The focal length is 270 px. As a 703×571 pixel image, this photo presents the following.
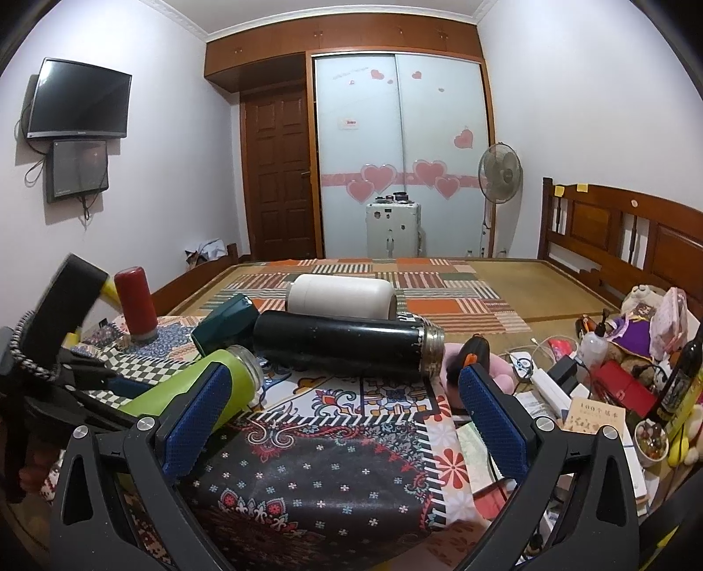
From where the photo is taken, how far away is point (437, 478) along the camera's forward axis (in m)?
0.156

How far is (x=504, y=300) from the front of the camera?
860 millimetres

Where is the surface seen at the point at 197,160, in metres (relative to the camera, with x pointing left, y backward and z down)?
(1.247, -1.882, -1.117)

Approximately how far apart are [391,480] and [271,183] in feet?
9.480

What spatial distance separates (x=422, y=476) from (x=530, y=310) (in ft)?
2.769

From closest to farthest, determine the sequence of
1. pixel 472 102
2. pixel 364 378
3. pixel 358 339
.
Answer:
pixel 358 339
pixel 364 378
pixel 472 102

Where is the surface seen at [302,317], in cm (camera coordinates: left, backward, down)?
(4.5, -29.0, 2.8)

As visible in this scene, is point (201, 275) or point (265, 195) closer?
point (201, 275)

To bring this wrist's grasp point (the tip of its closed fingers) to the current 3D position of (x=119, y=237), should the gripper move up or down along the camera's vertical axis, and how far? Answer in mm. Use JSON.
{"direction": "up", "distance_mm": 340}

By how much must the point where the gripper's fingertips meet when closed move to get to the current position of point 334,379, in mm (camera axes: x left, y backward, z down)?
(11, -155, 60)

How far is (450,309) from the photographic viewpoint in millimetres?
834

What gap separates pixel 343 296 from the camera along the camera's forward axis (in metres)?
0.324

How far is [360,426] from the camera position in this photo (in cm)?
21.8

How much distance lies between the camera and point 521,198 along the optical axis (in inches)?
60.69

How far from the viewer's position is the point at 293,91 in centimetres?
224.1

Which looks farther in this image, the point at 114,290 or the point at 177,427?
the point at 114,290

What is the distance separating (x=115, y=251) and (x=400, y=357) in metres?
1.603

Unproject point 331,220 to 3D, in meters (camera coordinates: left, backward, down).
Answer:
(0.096, -2.170, -0.576)

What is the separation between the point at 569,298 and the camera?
0.824 metres

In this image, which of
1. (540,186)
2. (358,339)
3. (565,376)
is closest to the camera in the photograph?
(358,339)

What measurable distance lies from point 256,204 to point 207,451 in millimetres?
2883

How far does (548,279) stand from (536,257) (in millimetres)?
510

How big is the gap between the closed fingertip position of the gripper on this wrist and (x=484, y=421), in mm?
70

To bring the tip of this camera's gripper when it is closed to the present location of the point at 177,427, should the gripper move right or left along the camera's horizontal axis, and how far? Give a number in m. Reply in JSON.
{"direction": "left", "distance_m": 0.053}

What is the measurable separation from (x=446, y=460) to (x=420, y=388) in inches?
3.67

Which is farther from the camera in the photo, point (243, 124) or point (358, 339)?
point (243, 124)

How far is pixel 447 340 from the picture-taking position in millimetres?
668
